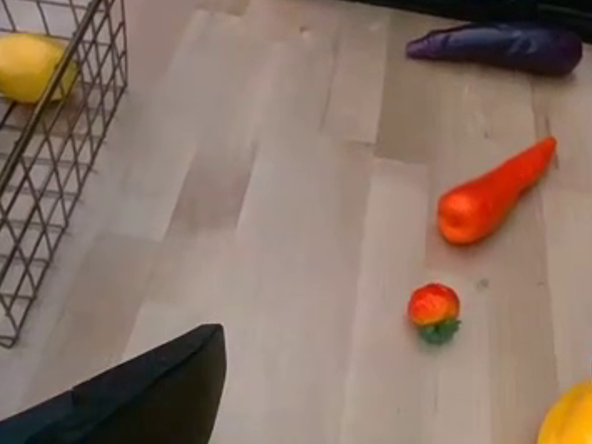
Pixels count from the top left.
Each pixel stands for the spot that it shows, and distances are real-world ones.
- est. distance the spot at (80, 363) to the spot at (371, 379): 18 cm.
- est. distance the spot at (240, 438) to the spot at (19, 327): 16 cm.
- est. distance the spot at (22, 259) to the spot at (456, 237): 29 cm.
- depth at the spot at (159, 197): 42 cm.
